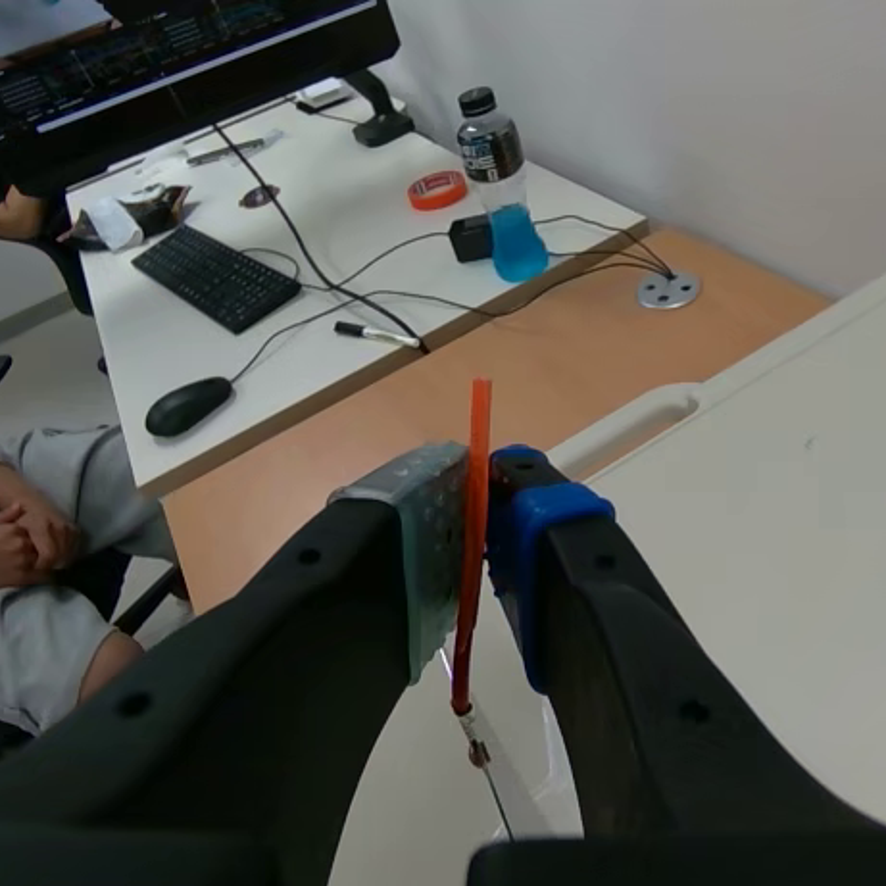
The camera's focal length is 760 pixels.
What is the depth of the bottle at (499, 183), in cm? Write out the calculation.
True span ≈ 22.6 cm
Endpoints: (477, 88), (523, 281)
Span in pixels = √((523 − 477)² + (281 − 88)²) = 198 px
Distance from the camera = focal length × true span ÷ span in pixels = 760 × 22.6 ÷ 198 = 86.7 cm
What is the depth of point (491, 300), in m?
0.919
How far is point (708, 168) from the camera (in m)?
0.852
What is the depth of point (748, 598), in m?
0.323
